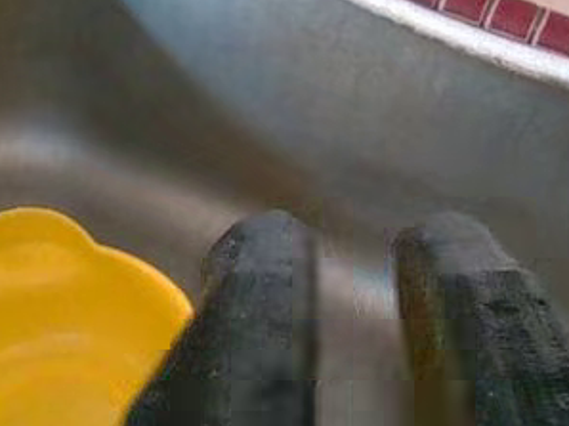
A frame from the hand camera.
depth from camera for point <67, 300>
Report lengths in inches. 11.5
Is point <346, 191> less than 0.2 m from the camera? no
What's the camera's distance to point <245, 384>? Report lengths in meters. 0.063
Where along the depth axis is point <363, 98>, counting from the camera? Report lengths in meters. 0.313
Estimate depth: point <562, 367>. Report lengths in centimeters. 6.4
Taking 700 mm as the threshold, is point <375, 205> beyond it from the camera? no
